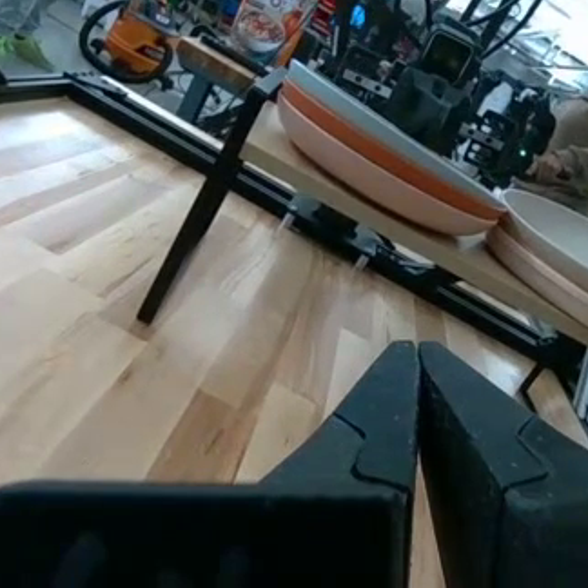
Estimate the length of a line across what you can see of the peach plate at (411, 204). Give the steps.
Physical span ≈ 15.1 cm
Opposite edges: (282, 123), (472, 233)
Apparent span = √((472 − 282)² + (233 − 123)²) = 220 px
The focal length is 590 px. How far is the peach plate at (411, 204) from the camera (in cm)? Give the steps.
Distance from the camera = focal length × physical span / apparent span = 590 × 15.1 / 220 = 40.5 cm
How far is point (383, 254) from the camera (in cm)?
77.4
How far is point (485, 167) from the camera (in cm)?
60.0
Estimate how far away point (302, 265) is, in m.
0.66
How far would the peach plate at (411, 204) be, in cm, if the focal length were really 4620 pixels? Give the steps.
Distance from the camera = focal length × physical span / apparent span = 4620 × 15.1 / 220 = 317.1 cm
